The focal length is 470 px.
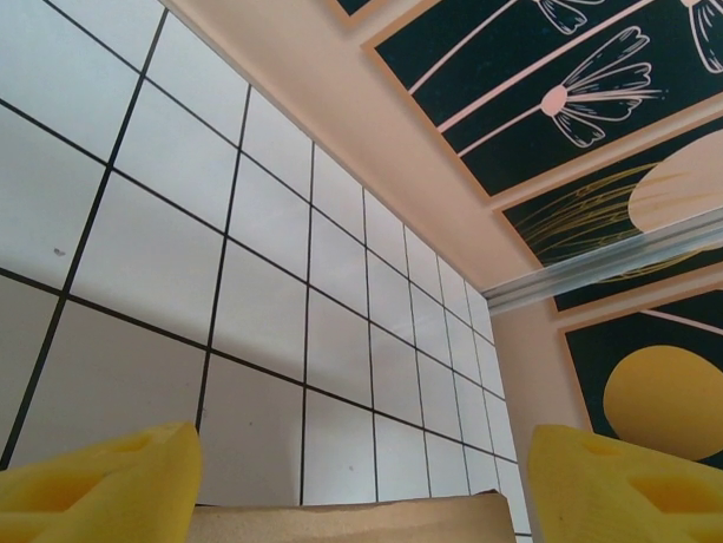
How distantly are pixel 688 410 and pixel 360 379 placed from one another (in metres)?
0.55

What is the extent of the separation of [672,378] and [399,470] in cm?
52.0

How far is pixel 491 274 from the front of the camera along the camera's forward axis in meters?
0.90

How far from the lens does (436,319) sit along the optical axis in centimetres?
66.8

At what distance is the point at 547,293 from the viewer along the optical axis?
0.89 metres

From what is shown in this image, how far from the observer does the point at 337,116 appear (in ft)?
1.89

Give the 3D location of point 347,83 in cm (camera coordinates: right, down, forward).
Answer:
(-1.6, -21.7, 53.9)

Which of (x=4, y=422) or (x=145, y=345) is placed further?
(x=145, y=345)

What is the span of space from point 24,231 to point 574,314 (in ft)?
2.76

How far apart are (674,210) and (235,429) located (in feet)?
2.52

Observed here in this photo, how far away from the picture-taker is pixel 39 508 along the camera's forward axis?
2.67 inches

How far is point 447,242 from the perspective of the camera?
2.609 ft

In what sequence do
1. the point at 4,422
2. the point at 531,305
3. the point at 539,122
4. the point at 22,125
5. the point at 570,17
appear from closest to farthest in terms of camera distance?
1. the point at 4,422
2. the point at 22,125
3. the point at 570,17
4. the point at 539,122
5. the point at 531,305

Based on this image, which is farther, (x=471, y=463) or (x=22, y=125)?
(x=471, y=463)

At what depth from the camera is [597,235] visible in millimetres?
806

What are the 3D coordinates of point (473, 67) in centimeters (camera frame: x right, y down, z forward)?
(12.7, -23.0, 53.0)

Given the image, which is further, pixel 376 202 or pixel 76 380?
pixel 376 202

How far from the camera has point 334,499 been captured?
37.6 cm

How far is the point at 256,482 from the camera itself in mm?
320

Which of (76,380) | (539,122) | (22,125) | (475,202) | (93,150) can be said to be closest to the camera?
(76,380)

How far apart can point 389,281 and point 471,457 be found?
255 mm

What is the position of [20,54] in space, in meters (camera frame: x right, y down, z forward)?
(-0.213, -0.135, 0.288)

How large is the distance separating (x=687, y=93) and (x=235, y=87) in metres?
0.54
